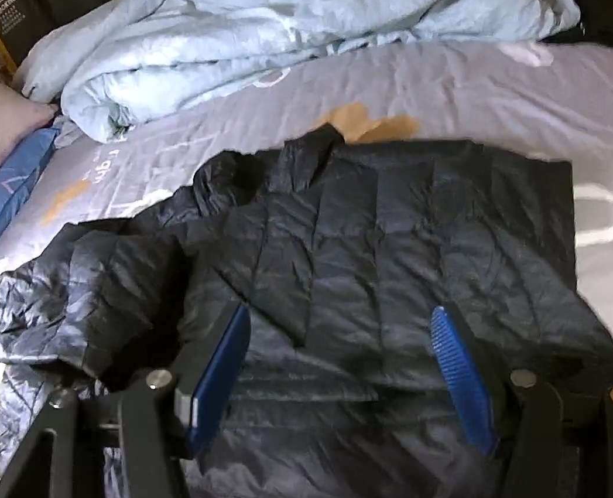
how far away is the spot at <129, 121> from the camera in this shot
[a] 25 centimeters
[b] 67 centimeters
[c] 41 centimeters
b
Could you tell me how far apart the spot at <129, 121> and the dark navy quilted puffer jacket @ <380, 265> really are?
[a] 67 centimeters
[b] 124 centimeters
a
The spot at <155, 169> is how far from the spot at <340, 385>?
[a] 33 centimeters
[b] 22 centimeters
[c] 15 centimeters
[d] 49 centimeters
d
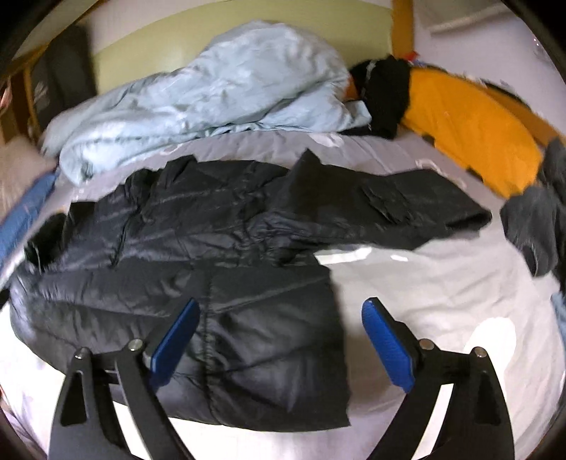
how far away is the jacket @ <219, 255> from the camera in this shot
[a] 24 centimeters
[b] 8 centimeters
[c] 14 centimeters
a
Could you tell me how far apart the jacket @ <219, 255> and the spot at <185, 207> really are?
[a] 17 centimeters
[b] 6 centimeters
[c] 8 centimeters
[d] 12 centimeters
d
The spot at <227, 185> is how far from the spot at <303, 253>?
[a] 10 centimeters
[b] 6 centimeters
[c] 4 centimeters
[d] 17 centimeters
d
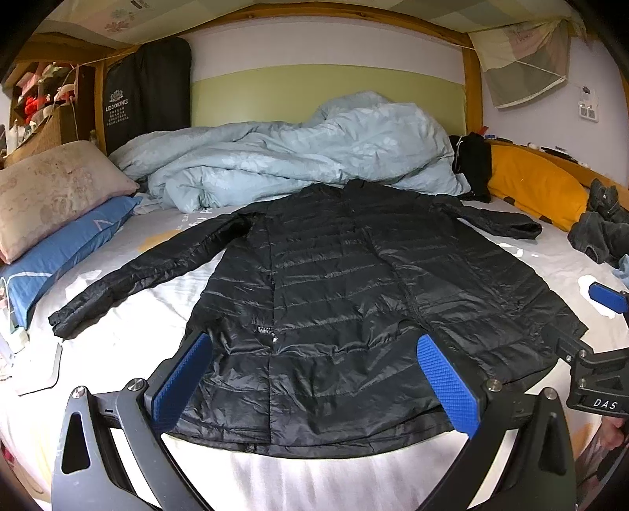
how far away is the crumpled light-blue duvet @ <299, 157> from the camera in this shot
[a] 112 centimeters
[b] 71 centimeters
b
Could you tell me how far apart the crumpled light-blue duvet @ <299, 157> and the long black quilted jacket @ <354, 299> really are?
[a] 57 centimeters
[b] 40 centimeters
a
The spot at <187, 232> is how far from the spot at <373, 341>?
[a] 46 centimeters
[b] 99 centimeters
a
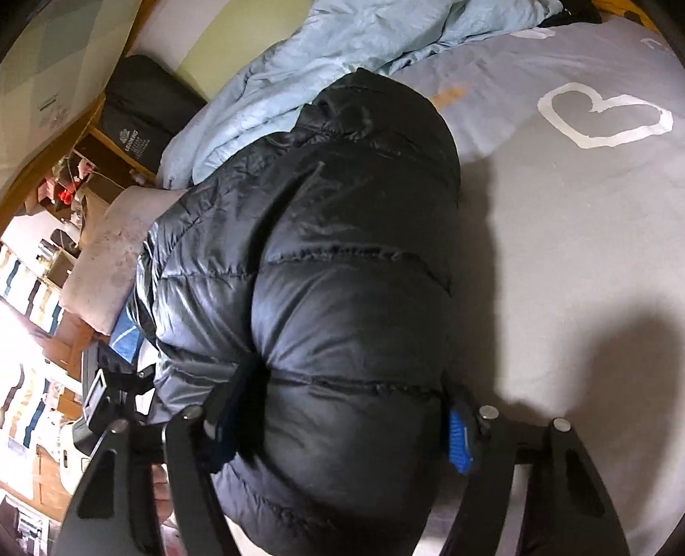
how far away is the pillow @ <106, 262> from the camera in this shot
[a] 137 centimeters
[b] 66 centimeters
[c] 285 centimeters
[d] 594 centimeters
b
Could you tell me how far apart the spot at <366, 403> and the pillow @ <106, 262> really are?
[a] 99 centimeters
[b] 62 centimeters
a
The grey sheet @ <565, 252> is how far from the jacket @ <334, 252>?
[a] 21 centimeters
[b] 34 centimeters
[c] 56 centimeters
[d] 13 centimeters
d
